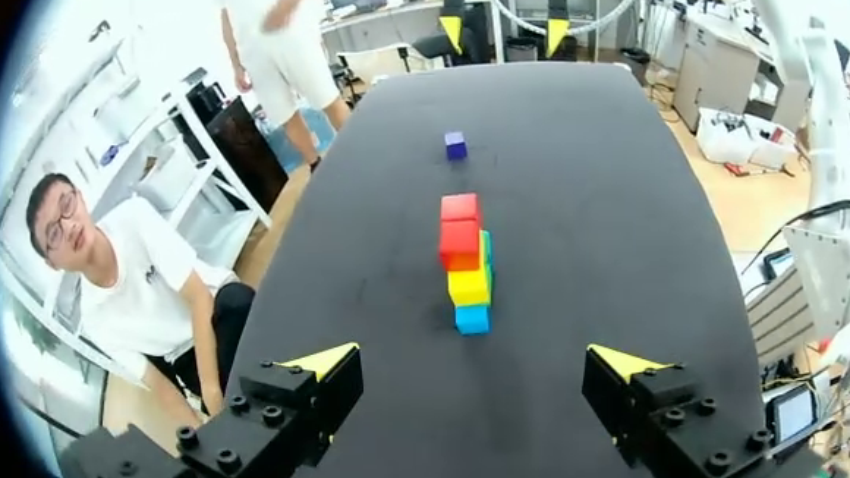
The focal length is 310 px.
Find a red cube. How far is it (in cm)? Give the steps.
Position in the image: (459, 248)
Edges: (460, 220), (460, 270)
Span in the image = 270 - 220 = 50 px
Physical span ≈ 4.1 cm
Distance from the camera = focal length · physical span / span in the image = 310 · 4.1 / 50 = 25.4 cm
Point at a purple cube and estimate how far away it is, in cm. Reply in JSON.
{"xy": [455, 142], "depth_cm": 47.2}
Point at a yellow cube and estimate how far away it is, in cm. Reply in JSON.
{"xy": [468, 288], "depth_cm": 25.6}
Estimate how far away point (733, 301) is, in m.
0.279
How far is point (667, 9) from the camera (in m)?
1.469
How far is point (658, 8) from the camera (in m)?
1.560
